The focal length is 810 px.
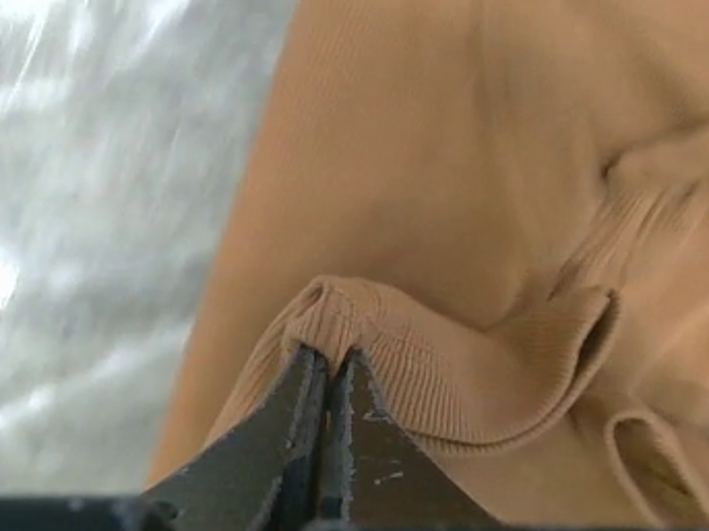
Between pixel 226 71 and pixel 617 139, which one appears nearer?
pixel 226 71

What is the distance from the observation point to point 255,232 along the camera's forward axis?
207mm

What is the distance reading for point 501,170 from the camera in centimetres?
21.7

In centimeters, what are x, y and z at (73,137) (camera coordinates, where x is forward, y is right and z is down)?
(19.4, -6.7, -3.1)

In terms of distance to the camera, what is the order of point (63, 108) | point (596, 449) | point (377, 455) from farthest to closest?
point (596, 449) → point (63, 108) → point (377, 455)

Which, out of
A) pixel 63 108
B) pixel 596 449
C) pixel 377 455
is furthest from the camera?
pixel 596 449

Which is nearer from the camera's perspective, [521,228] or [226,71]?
[226,71]

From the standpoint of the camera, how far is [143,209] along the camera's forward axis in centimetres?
20.3

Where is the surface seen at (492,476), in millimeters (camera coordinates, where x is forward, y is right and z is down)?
(201, 35, 53)

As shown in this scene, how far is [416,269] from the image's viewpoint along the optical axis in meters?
0.218

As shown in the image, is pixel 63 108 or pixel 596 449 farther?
pixel 596 449

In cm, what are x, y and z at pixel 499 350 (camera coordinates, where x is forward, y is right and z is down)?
(20.6, 3.7, 2.2)

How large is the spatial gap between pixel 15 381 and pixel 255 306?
0.209ft

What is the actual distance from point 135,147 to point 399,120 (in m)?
0.066

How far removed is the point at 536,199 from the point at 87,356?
126mm

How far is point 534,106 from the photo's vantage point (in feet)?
0.701

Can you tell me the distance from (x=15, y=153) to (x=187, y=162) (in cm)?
4.0

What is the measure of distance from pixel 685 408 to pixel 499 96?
4.66 inches

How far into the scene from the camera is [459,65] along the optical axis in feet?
0.681

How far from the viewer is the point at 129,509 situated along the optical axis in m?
0.037

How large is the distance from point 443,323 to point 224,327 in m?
0.058

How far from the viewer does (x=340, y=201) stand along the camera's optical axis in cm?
20.9

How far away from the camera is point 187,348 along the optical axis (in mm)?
214
